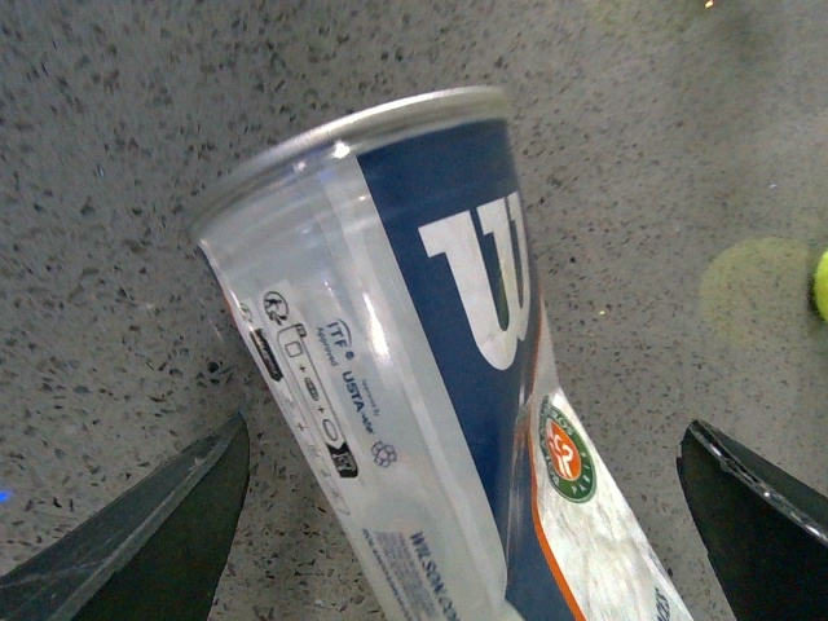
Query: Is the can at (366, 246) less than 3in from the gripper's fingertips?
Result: yes
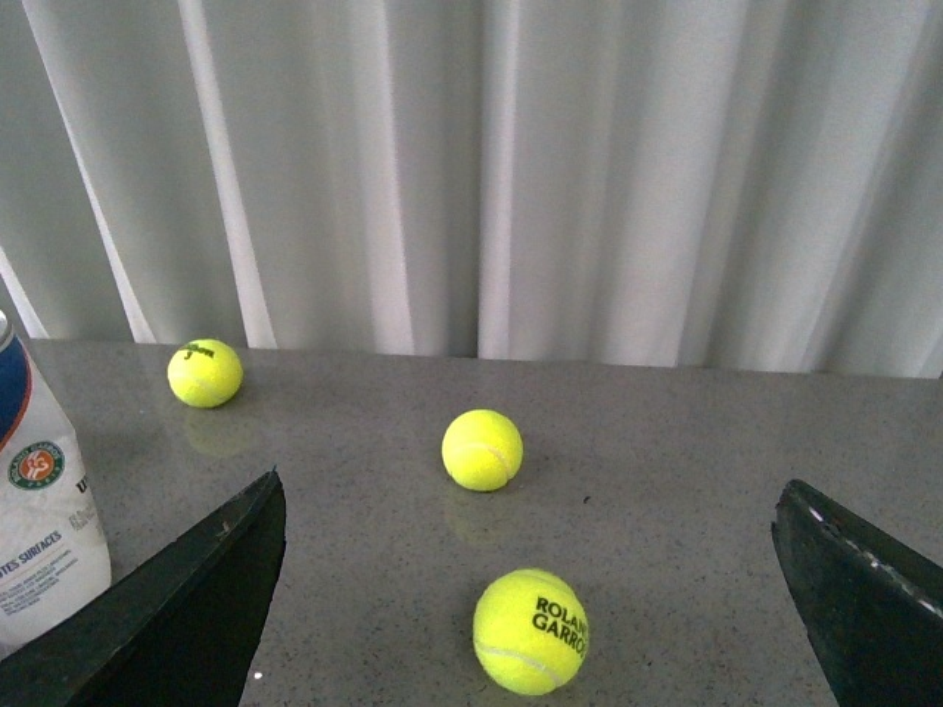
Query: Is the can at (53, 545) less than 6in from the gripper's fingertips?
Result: no
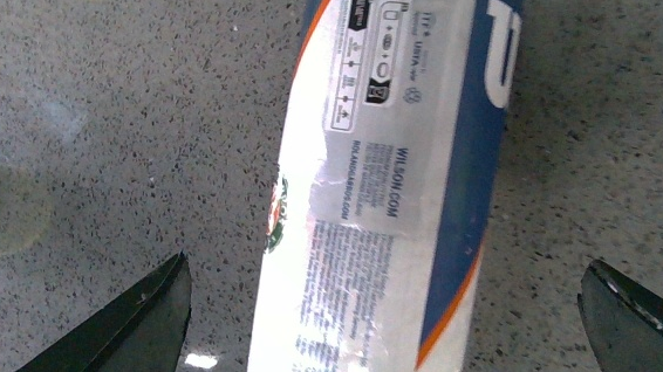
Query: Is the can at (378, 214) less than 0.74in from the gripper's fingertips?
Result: no
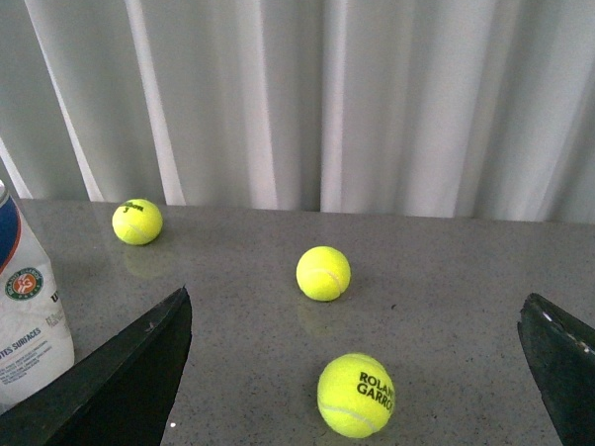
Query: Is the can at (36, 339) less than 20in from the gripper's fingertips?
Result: yes
